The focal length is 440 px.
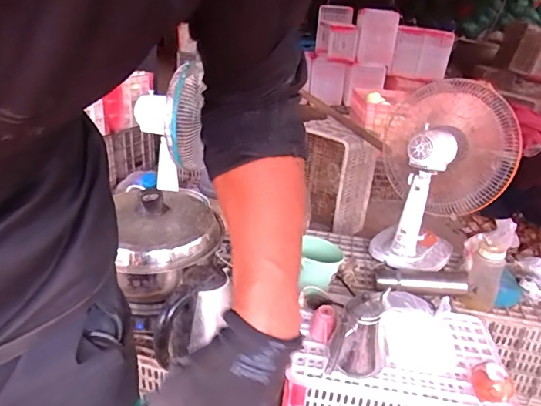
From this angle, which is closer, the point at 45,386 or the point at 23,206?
the point at 23,206

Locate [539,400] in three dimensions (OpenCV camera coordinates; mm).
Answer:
(796, 583, 1289)

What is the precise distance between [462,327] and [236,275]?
102.9 cm

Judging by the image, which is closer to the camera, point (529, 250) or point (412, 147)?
point (412, 147)

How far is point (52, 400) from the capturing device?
0.371 metres

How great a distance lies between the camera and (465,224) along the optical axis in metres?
2.359

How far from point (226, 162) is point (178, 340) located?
2.154ft

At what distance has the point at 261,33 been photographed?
0.936 feet

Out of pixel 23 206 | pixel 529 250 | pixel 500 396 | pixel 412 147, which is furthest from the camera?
pixel 529 250

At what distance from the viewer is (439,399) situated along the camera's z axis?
37.35 inches

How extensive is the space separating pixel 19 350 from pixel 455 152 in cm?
120.1

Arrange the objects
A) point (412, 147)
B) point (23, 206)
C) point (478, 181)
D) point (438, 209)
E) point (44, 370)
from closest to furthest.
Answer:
point (23, 206)
point (44, 370)
point (412, 147)
point (478, 181)
point (438, 209)

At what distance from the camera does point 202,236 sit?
1.048m

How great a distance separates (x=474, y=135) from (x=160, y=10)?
1.294m

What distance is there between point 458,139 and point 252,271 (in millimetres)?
1122

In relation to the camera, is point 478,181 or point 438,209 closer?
point 478,181

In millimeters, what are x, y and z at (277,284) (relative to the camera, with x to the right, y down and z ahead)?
(5, 58, 313)

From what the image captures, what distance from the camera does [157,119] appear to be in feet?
4.125

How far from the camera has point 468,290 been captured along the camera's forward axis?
3.995 feet

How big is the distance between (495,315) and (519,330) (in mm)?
88

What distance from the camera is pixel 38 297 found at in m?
0.355

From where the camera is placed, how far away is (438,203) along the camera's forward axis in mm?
1589

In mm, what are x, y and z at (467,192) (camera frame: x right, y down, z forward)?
(654, -33, 1451)
